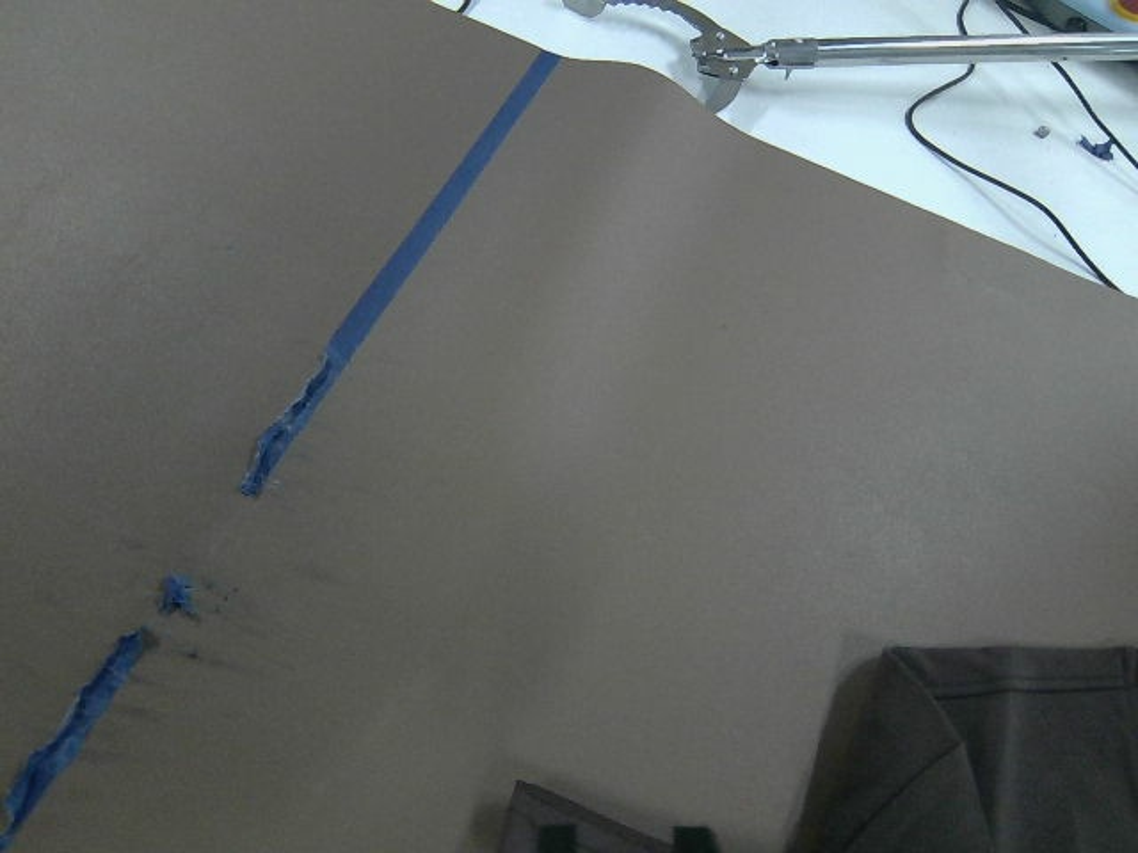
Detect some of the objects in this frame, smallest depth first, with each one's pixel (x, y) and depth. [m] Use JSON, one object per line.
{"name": "blue tape strip", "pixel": [43, 766], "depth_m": 0.208}
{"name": "dark gray cloth", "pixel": [975, 750], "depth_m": 0.257}
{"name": "blue tape strip", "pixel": [271, 446], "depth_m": 0.264}
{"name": "metal clamp arm", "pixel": [721, 54], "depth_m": 0.560}

